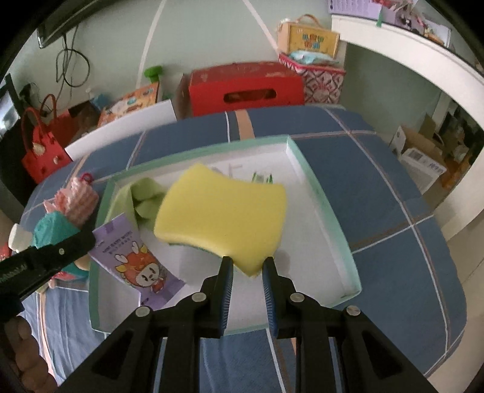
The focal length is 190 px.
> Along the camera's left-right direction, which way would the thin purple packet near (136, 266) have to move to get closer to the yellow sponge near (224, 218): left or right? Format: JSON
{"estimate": "right"}
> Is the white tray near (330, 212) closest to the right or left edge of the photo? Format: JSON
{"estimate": "right"}
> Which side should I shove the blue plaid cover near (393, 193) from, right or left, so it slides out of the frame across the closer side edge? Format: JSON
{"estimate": "left"}
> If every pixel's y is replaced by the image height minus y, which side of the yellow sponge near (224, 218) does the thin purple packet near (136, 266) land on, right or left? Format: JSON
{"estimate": "left"}
